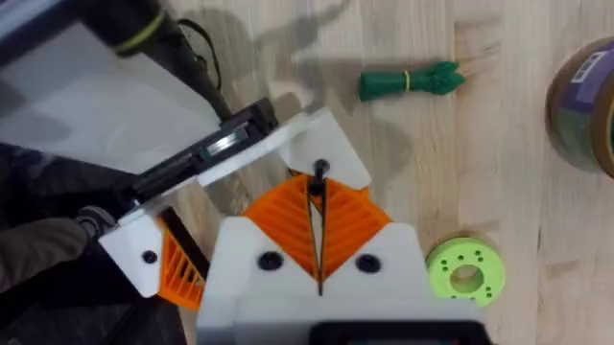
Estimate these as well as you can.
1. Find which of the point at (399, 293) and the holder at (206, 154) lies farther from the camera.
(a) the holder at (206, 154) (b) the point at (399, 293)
(a)
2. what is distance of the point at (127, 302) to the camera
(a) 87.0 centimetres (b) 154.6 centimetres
(b)
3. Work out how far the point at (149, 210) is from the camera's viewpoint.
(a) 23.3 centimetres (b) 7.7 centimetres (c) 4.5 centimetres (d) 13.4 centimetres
(a)
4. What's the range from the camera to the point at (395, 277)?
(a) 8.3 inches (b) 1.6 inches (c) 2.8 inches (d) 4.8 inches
(d)
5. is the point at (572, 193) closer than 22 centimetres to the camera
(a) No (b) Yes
(a)
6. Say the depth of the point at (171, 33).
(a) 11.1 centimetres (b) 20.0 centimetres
(b)
